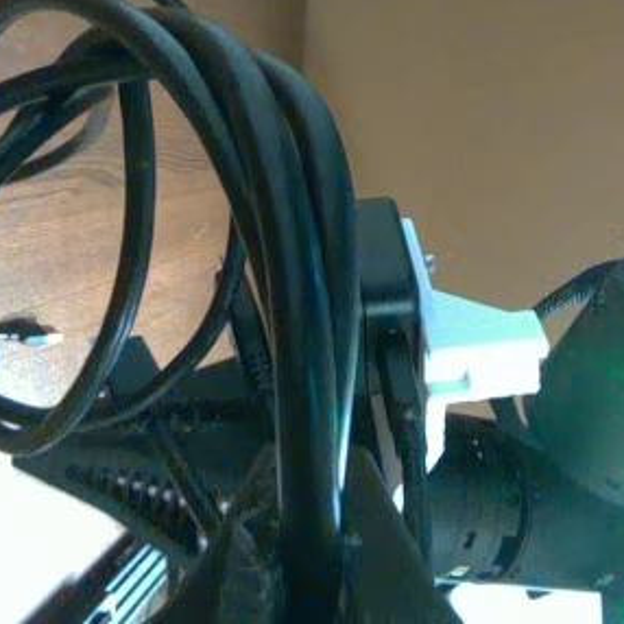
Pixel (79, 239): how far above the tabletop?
0.0 cm
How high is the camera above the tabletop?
30.7 cm
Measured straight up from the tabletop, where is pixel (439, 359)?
28.9 cm
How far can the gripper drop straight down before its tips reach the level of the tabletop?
28.4 cm
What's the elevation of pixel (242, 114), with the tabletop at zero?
27.2 cm
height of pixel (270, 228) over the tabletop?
27.8 cm
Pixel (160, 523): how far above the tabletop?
21.0 cm
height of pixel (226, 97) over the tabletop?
26.9 cm
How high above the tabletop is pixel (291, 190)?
27.9 cm
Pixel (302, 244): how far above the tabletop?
28.2 cm
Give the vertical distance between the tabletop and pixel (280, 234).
28.0 cm
